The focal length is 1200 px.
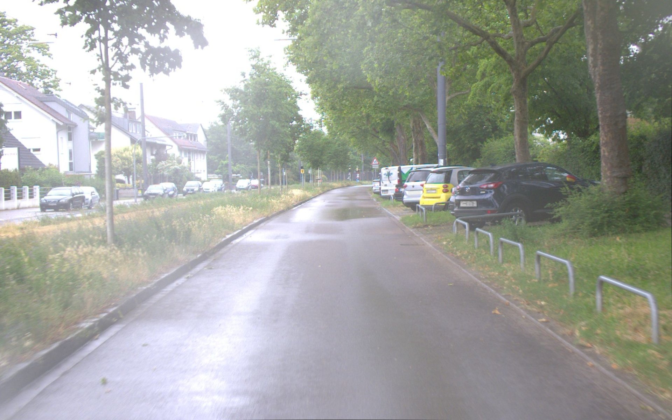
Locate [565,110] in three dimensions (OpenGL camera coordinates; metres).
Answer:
(8.91, 3.63, -46.06)

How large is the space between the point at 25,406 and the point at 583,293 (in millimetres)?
6829

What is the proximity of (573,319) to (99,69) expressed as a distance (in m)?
9.07

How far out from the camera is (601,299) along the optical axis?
12.2 meters

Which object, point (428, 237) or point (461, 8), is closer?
point (428, 237)

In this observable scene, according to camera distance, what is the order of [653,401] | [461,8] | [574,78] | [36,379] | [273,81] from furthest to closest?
[273,81] → [574,78] → [461,8] → [36,379] → [653,401]

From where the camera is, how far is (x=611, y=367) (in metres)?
9.11

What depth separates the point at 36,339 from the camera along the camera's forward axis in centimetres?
865

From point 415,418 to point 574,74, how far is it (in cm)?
3568

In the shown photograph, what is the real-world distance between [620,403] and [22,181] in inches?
2854

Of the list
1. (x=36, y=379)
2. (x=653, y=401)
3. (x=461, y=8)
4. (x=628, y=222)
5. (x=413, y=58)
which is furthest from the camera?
(x=413, y=58)

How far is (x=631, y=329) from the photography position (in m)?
10.2

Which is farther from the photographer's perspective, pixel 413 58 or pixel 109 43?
pixel 413 58

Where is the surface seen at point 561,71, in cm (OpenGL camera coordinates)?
(792, 466, -4178)

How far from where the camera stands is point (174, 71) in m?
18.5

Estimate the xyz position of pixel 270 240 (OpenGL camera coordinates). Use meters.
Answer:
(-1.32, -0.73, -24.84)

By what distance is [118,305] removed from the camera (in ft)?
39.9

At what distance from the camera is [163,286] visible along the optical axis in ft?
49.4

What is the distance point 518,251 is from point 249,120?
104 ft

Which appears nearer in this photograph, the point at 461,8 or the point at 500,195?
the point at 500,195

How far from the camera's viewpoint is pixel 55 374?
9.00 m

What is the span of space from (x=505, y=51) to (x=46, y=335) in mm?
32093

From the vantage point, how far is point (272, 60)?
50.4m
